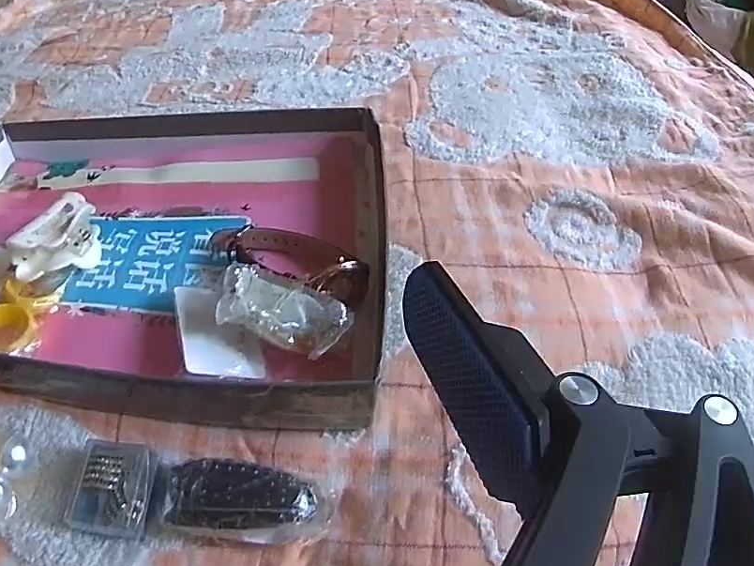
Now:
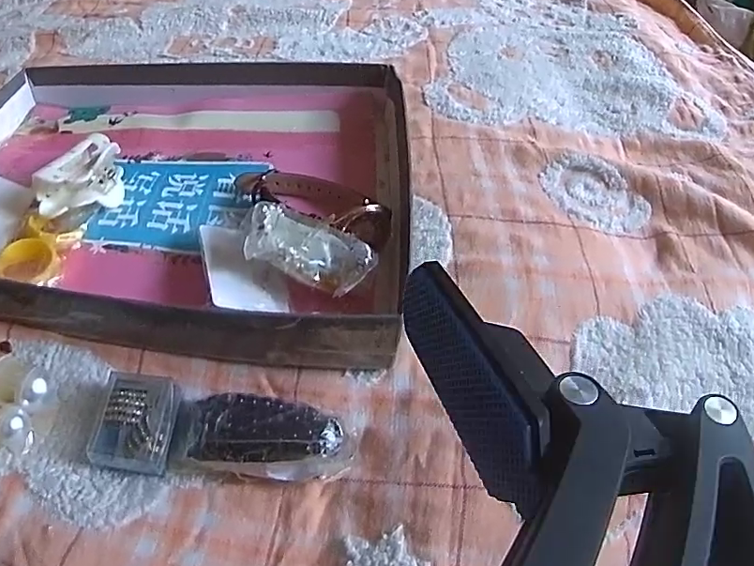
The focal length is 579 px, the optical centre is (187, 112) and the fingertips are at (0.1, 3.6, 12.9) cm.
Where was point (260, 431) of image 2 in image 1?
[234, 498]
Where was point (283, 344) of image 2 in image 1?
[258, 409]
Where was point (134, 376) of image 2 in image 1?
[111, 443]
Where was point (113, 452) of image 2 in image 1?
[92, 519]
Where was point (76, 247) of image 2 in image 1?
[53, 310]
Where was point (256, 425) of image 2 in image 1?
[230, 492]
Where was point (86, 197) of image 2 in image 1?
[62, 260]
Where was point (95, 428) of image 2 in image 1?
[72, 495]
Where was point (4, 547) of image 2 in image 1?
out of view
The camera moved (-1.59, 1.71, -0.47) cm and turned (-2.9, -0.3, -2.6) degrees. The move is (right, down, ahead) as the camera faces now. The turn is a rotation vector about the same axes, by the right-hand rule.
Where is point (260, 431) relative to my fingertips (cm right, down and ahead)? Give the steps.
In image 1: (234, 498)
Lens distortion: too large to triangulate
Estimated depth ≈ 20.2 cm
Right of the camera ≈ 2.9 cm
Down from the camera ≈ 12.6 cm
From the fingertips = (right, down, depth) − fingertips = (2.9, 12.6, 20.2) − (0.1, 3.6, 12.9) = (2.8, 9.0, 7.3) cm
Would the fingertips close on that exact spot? no
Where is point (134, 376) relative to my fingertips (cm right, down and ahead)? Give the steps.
In image 1: (111, 443)
Lens distortion: too large to triangulate
Estimated depth ≈ 23.9 cm
Right of the camera ≈ -2.4 cm
Down from the camera ≈ 11.8 cm
From the fingertips = (right, down, depth) − fingertips = (-2.4, 11.8, 23.9) − (0.1, 3.6, 12.9) = (-2.5, 8.2, 11.0) cm
Would the fingertips close on that exact spot? no
